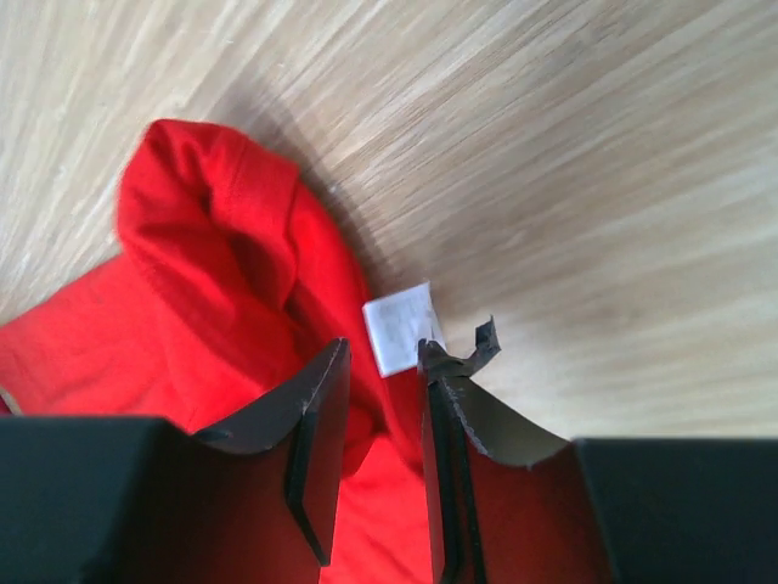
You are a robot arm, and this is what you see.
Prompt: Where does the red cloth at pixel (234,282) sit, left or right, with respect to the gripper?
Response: Looks like left.

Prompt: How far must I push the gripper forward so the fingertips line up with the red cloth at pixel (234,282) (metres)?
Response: About 0.035m along the axis.

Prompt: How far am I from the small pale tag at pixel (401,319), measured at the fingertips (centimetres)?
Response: Roughly 1.6cm.

